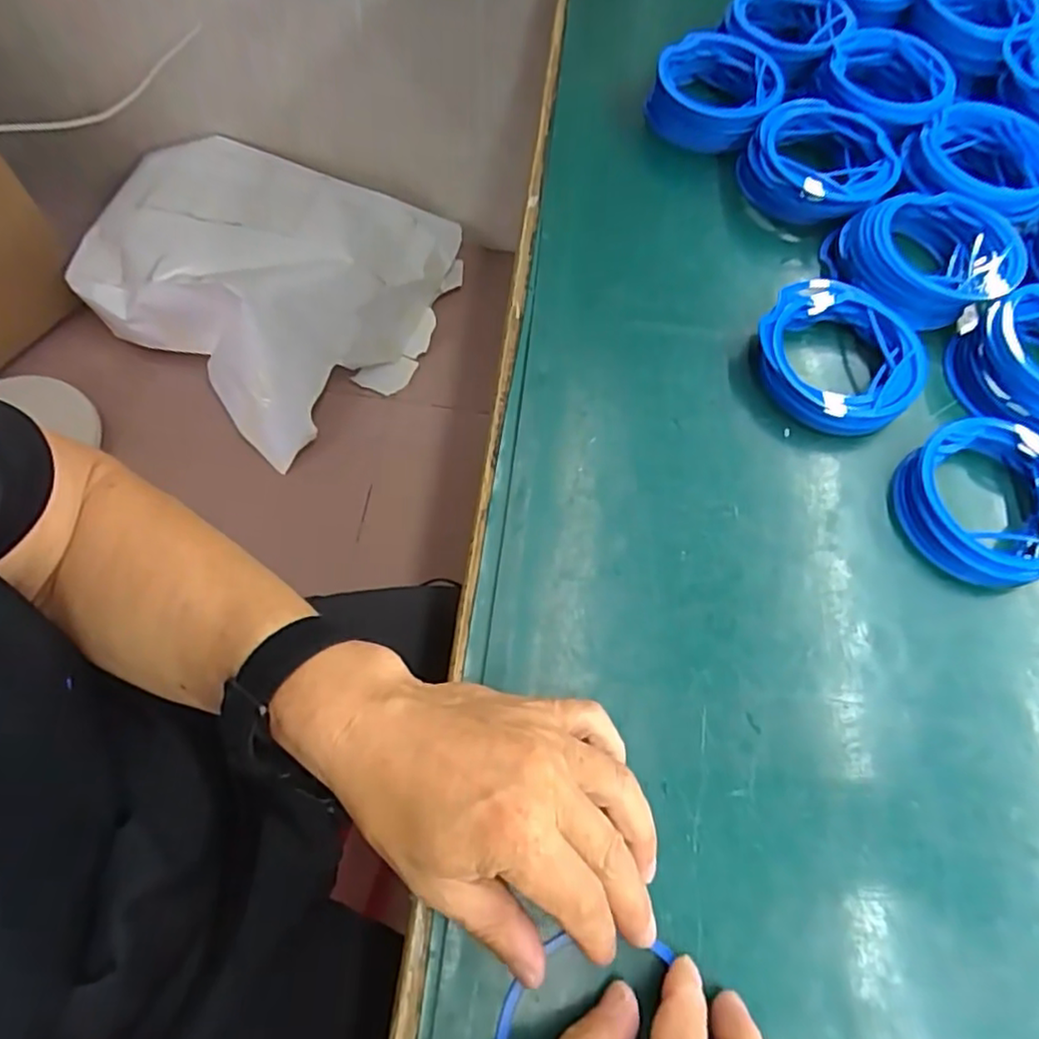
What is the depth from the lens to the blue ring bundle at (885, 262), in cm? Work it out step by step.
Opposite edges: (821, 258), (1027, 258)
Actual size across the line of sight: about 14.4 cm
Apparent size = 1027 - 821 = 206 px
Focal length: about 650 px
Distance = focal length * actual size / apparent size = 650 * 14.4 / 206 = 45.4 cm
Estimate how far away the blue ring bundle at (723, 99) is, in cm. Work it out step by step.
Opposite edges: (646, 99), (782, 99)
Actual size across the line of sight: about 10.8 cm
Apparent size = 782 - 646 = 136 px
Distance = focal length * actual size / apparent size = 650 * 10.8 / 136 = 51.6 cm
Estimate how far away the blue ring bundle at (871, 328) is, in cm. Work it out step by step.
Opposite edges: (757, 357), (926, 358)
Actual size across the line of sight: about 10.8 cm
Apparent size = sqrt((926 - 757)^2 + (358 - 357)^2) = 169 px
Distance = focal length * actual size / apparent size = 650 * 10.8 / 169 = 41.5 cm
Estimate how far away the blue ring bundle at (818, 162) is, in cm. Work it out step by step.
Opposite edges: (736, 162), (901, 162)
Actual size across the line of sight: about 12.2 cm
Apparent size = 901 - 736 = 165 px
Distance = focal length * actual size / apparent size = 650 * 12.2 / 165 = 48.1 cm
